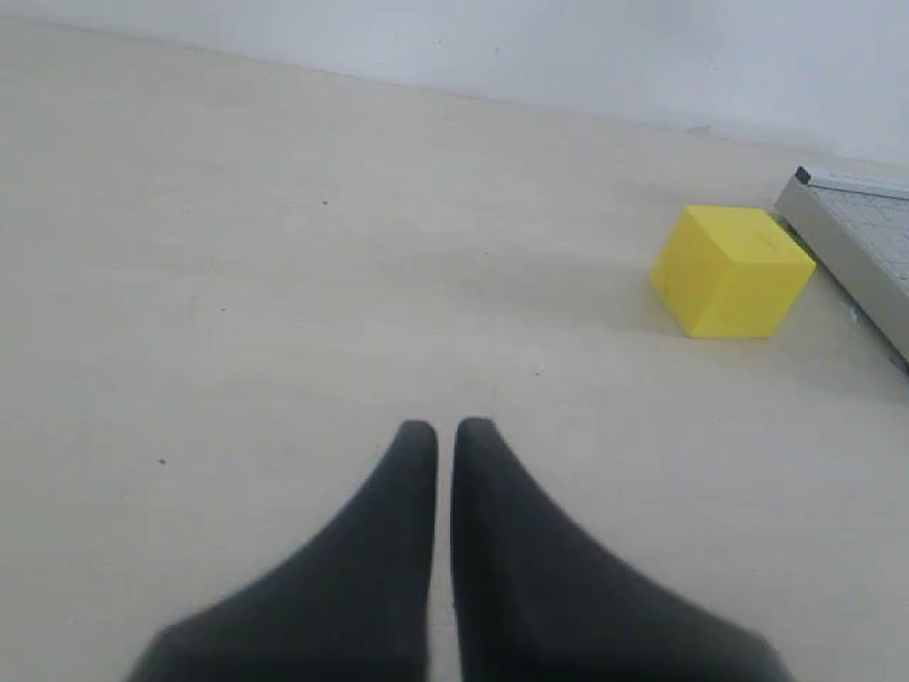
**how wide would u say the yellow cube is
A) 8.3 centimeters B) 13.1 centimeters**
A)

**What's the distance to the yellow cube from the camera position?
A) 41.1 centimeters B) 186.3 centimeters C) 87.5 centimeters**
A)

